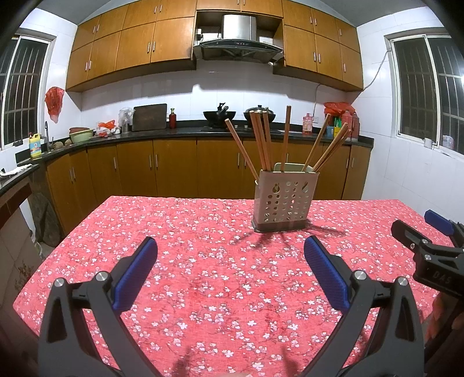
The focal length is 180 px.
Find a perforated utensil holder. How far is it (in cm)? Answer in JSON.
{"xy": [284, 195], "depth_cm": 36.1}
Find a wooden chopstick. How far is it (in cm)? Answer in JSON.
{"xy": [231, 126], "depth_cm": 27.8}
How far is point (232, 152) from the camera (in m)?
1.48
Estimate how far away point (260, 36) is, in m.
1.55
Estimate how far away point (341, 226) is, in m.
0.41
